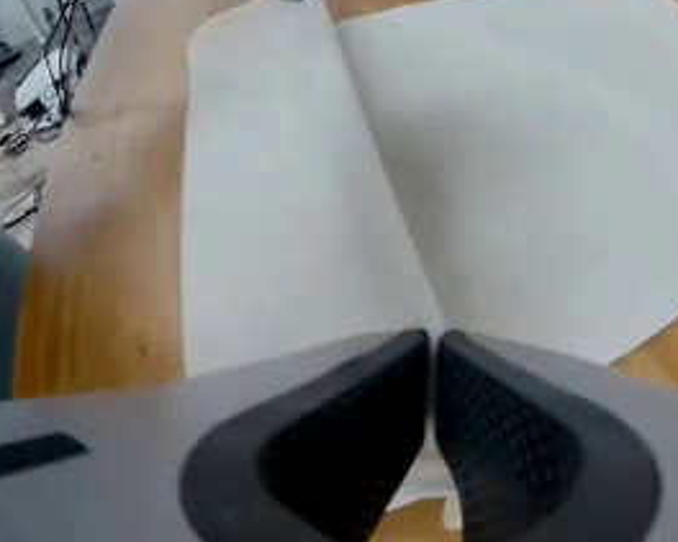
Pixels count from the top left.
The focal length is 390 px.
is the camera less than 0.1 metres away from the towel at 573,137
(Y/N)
N
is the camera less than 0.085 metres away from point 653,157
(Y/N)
N
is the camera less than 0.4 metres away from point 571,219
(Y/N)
Y
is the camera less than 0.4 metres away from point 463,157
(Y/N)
Y
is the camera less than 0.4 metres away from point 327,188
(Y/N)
Y
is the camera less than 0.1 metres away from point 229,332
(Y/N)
N
